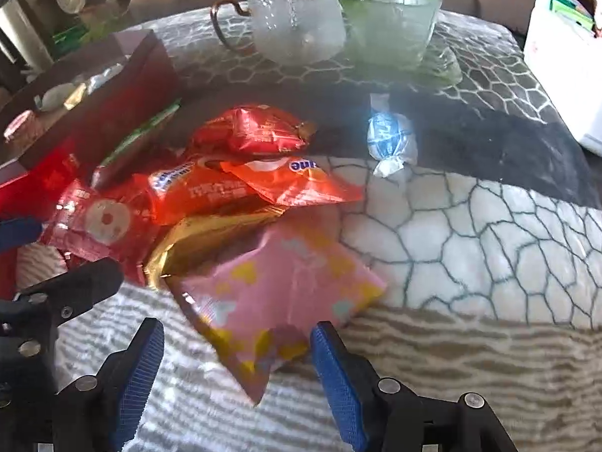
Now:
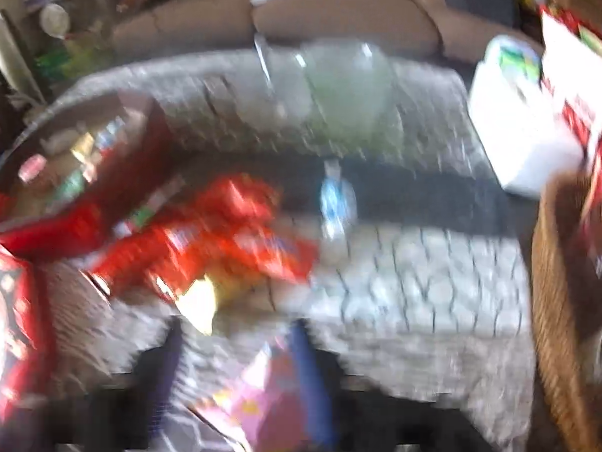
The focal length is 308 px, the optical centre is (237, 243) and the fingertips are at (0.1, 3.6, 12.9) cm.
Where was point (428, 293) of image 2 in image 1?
[517, 267]
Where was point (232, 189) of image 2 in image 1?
[244, 116]
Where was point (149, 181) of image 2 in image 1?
[137, 118]
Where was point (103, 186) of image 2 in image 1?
[78, 123]
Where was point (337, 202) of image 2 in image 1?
[391, 131]
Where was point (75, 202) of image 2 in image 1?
[45, 145]
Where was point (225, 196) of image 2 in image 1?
[234, 125]
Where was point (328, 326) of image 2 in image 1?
[385, 313]
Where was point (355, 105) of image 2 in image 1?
[400, 25]
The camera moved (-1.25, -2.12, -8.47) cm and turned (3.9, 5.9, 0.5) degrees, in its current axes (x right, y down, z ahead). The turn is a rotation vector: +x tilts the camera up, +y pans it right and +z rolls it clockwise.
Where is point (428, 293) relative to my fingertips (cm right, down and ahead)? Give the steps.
Match in image 1: (517, 267)
Lens distortion: too large to triangulate
Estimated depth ≈ 21.8 cm
Right of the camera ≈ 15.8 cm
Down from the camera ≈ 4.2 cm
From the fingertips = (right, down, depth) − fingertips = (15.8, 4.2, 21.8) − (0.1, 3.6, 12.9) = (15.7, 0.6, 8.9) cm
If I closed now, would that point be between the fingertips? no
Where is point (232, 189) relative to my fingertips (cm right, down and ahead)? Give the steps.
Match in image 1: (244, 116)
Lens distortion: too large to triangulate
Estimated depth ≈ 26.5 cm
Right of the camera = (x − centre x) × depth ÷ focal length = (232 − 237) × 26.5 ÷ 308 = -0.4 cm
Down from the camera = (y − centre y) × depth ÷ focal length = (189 − 243) × 26.5 ÷ 308 = -4.6 cm
From the fingertips = (right, down, depth) − fingertips = (-0.4, -4.6, 26.5) − (0.1, 3.6, 12.9) = (-0.5, -8.2, 13.6) cm
If I closed now, would that point be between the fingertips? no
